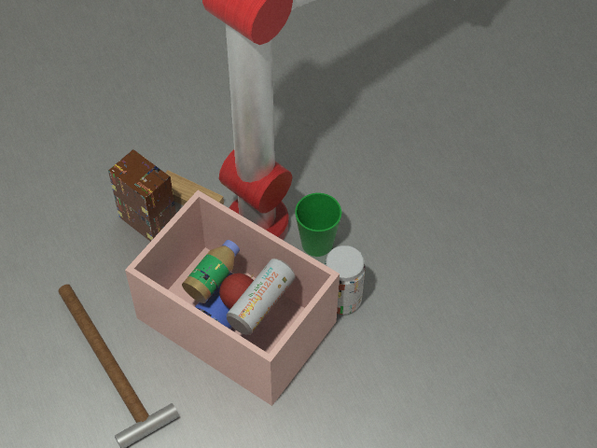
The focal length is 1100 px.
**Question:** Depth to the box at 142,194, please.
**Answer:** 1.95 meters

**Question:** Depth to the cup at 318,218, please.
**Answer:** 2.06 meters

**Question:** Depth to the spot at pixel 3,349, please.
**Answer:** 1.95 meters

